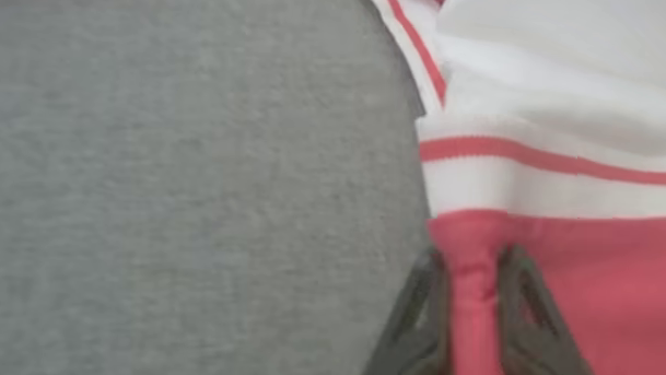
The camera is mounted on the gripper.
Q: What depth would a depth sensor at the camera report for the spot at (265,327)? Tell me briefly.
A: I'd estimate 5.2 in.
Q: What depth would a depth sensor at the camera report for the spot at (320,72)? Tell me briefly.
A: I'd estimate 6.7 in.
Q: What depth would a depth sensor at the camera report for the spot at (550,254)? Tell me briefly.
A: I'd estimate 4.4 in.
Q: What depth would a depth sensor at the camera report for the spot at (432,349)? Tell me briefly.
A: I'd estimate 3.0 in.
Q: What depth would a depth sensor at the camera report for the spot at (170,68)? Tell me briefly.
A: I'd estimate 6.8 in.
